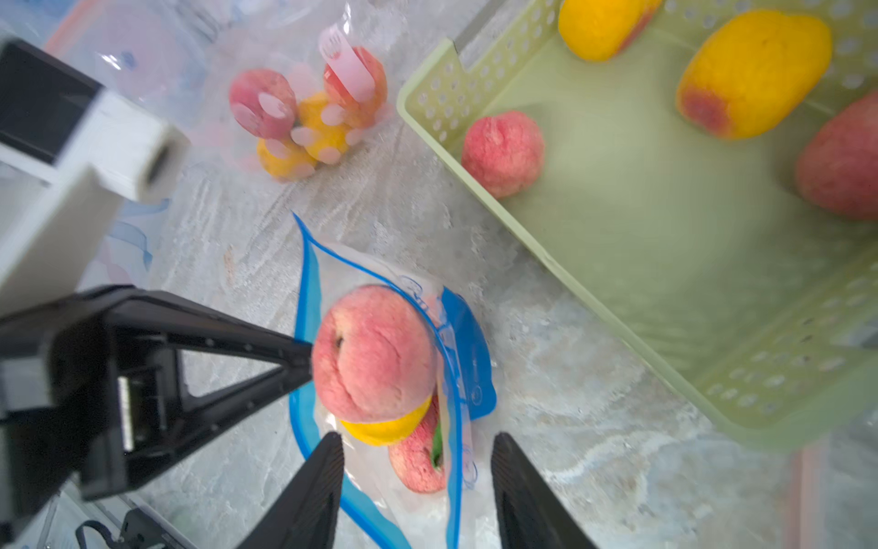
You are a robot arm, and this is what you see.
Is the robot hand farther left than the green basket at (x=666, y=220)? (yes/no)
yes
Which way, right or left, must a person slide the pink peach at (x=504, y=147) in this image to put it in line with the gripper?
left
fingertips past the pink peach after moving the gripper 460 mm forward? (yes/no)
yes
Quick check: if the gripper pushes 280 mm straight ahead, do the fingertips stop short of the green basket at (x=666, y=220)? (yes/no)
no
